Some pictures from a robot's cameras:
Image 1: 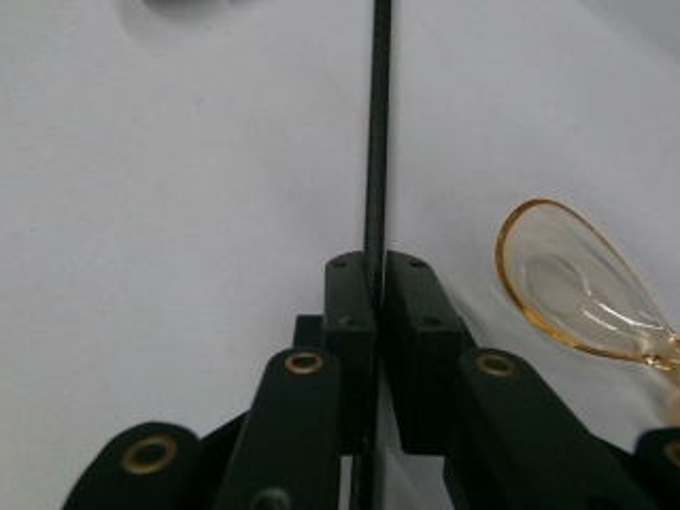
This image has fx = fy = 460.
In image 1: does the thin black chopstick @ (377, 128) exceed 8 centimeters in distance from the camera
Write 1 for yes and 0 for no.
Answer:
1
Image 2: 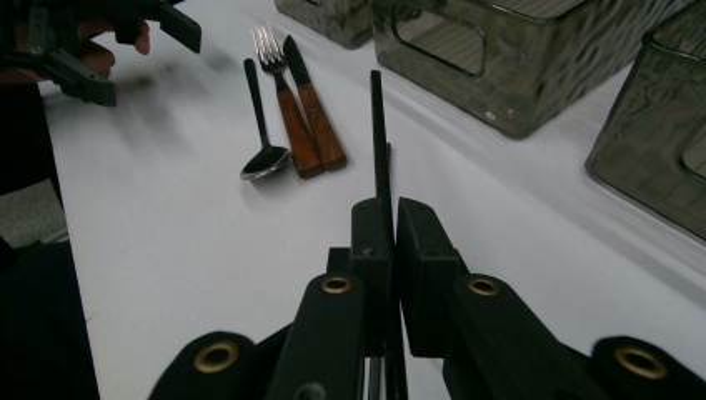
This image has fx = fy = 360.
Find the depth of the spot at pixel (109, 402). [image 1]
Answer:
roughly 10.3 centimeters
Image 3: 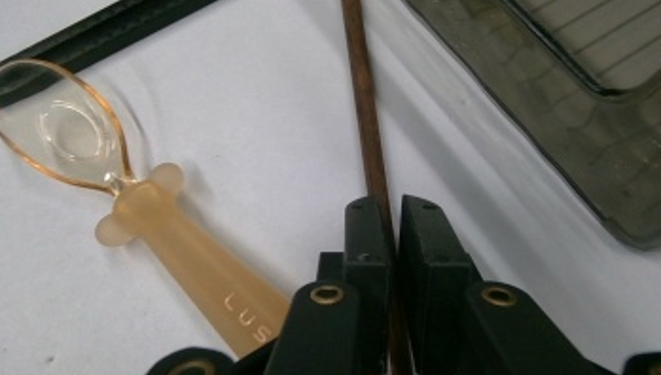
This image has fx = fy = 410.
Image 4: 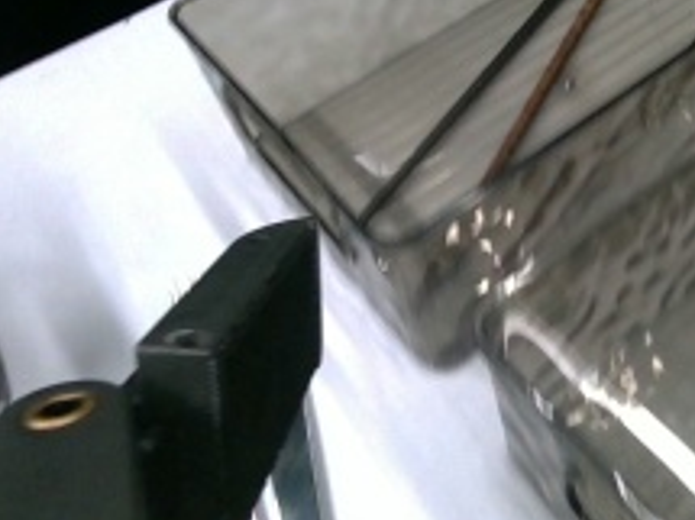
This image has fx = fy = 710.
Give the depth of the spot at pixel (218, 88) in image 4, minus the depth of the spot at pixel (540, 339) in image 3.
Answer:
21.2 centimeters
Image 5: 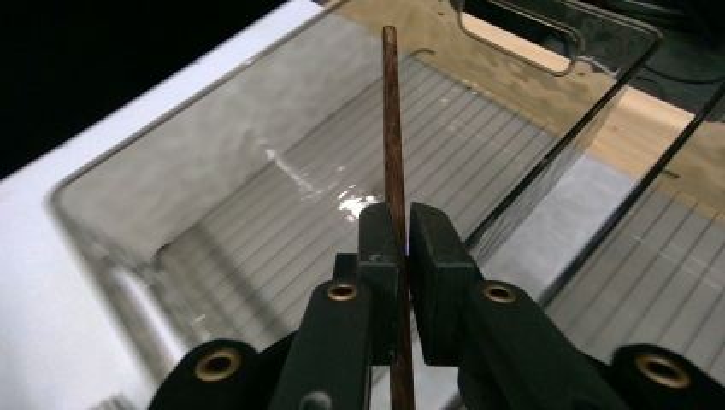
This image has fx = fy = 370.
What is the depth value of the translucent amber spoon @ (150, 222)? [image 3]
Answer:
roughly 10.9 centimeters
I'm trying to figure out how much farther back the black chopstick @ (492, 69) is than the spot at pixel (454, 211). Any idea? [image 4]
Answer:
roughly 13.3 centimeters
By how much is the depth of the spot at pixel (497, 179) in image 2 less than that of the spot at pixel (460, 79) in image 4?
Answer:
10.5 centimeters
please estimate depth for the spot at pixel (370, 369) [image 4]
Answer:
roughly 24.7 centimeters
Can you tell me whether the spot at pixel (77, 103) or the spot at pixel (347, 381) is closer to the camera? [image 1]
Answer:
the spot at pixel (347, 381)
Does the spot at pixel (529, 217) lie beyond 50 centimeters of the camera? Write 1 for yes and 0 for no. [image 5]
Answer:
0
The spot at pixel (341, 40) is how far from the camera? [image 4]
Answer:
roughly 31.5 centimeters
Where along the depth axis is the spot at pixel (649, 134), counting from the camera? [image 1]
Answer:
roughly 13.0 centimeters
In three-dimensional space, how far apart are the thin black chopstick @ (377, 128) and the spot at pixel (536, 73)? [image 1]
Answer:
roughly 5.2 centimeters
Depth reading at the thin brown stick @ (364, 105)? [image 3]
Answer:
roughly 12.8 centimeters
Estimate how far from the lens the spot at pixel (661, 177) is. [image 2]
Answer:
roughly 16.5 centimeters
